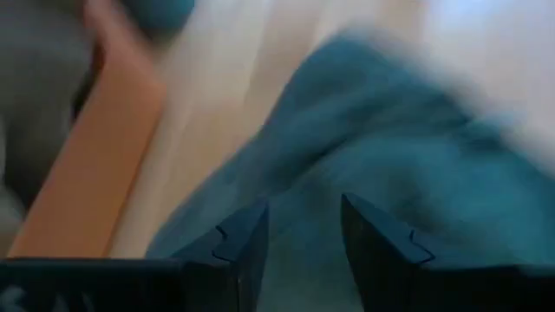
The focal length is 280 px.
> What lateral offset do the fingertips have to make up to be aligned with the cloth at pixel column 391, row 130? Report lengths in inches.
2 to the right
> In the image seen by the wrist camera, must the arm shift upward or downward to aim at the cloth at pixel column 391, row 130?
up
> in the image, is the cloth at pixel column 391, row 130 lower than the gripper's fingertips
no
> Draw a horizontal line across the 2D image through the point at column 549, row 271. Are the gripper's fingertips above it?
yes
